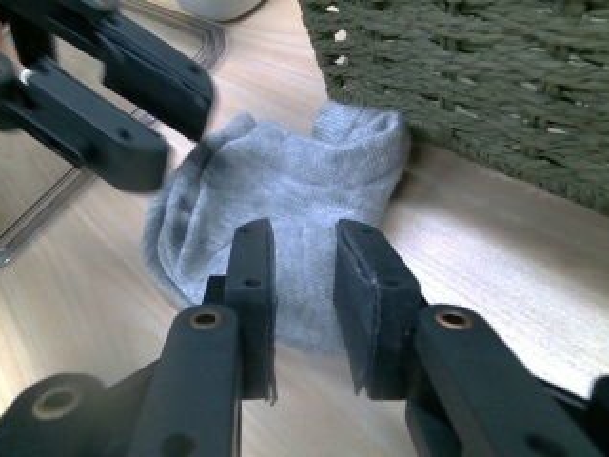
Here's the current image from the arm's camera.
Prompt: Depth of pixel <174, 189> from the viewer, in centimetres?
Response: 15.4 centimetres.

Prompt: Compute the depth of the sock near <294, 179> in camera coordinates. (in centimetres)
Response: 14.2 centimetres.

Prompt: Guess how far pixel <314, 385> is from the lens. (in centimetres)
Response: 12.8 centimetres.

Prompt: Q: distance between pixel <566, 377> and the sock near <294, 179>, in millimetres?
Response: 95 millimetres.

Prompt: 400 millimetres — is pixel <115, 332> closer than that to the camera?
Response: Yes.

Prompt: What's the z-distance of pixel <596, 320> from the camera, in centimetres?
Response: 11.6 centimetres.

